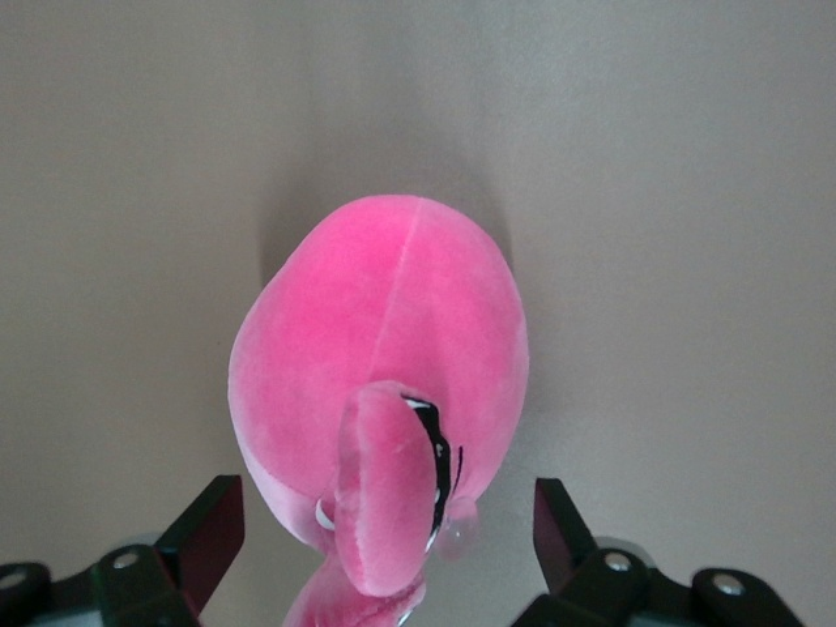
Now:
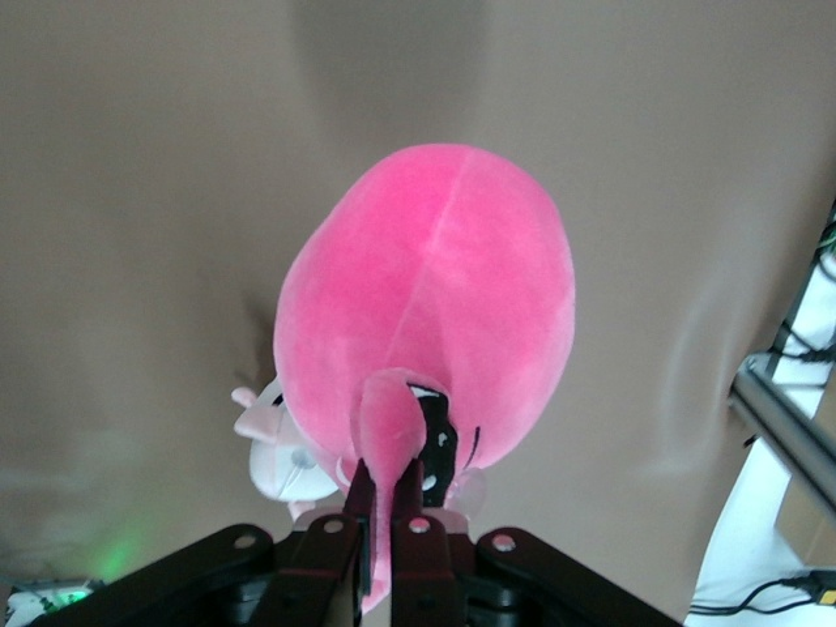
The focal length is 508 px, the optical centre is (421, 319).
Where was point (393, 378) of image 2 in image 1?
moved
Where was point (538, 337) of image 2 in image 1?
moved
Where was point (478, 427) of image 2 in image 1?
moved
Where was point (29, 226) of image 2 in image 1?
out of view
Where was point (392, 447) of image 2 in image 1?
moved
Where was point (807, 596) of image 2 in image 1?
out of view
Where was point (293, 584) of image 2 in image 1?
on the gripper
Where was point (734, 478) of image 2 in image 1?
out of view
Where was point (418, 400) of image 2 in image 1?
moved
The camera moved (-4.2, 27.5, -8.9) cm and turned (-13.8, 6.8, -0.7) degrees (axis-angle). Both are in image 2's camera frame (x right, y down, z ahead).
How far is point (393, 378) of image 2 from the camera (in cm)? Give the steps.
In image 1: it moved, so can't triangulate
Depth ≈ 16.2 cm
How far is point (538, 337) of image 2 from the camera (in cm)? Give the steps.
In image 1: it moved, so can't triangulate
Depth ≈ 21.5 cm
